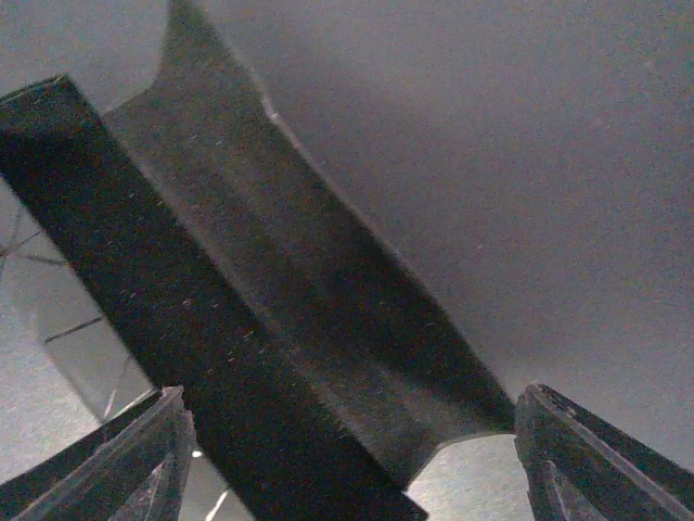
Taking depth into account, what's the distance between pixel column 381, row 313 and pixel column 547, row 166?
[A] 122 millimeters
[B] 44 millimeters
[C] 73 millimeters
[C] 73 millimeters
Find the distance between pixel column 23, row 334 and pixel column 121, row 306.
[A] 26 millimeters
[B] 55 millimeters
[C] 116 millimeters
[B] 55 millimeters
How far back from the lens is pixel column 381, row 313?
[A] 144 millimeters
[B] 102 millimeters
[A] 144 millimeters
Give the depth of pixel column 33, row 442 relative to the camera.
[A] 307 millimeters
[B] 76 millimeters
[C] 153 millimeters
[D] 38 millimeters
[C] 153 millimeters
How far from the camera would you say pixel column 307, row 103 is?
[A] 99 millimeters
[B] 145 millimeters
[B] 145 millimeters
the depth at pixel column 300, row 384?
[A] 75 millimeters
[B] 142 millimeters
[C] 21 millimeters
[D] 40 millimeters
[B] 142 millimeters
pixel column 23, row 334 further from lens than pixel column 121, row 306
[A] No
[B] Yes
[B] Yes
